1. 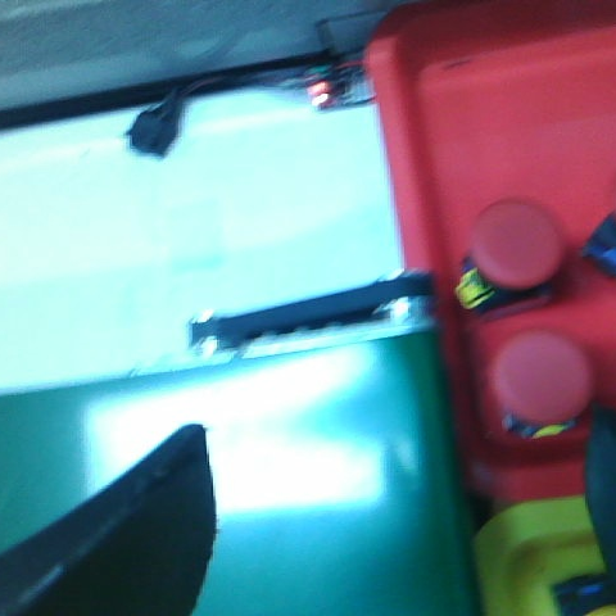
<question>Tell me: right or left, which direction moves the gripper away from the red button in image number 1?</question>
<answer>left</answer>
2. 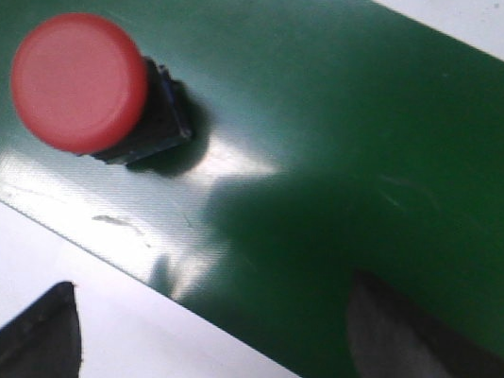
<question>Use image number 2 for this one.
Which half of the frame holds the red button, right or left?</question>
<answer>left</answer>
